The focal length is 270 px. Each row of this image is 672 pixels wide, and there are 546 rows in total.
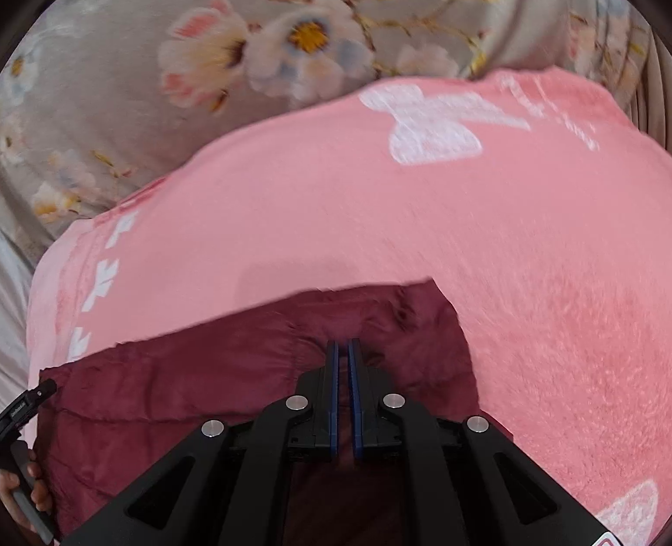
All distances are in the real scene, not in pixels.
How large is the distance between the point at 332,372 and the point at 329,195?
7.78 inches

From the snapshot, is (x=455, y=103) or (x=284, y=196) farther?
(x=455, y=103)

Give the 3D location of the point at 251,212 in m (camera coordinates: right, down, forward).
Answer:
(-0.094, -0.068, 0.287)

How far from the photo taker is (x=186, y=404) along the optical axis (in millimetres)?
122

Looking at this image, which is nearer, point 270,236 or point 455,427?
point 455,427

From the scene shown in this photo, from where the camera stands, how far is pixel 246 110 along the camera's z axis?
41.4 centimetres

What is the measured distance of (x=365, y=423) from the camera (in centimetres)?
7.0

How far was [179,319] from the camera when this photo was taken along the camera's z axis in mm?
229

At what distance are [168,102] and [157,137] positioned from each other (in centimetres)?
8.2

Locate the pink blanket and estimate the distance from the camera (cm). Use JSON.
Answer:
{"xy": [426, 230], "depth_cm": 19.4}

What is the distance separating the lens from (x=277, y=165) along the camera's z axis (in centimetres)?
32.5

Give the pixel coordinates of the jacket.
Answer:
(187, 382)

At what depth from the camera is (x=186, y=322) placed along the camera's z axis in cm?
22.3

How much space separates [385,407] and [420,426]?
0.50 inches

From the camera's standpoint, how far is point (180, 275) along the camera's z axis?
0.889 feet

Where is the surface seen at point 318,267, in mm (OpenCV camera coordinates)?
(-13, -4, 201)

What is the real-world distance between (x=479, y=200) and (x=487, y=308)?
0.347 ft

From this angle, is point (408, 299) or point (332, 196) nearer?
point (408, 299)

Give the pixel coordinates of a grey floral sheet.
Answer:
(122,99)

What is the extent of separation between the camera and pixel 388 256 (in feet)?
0.615
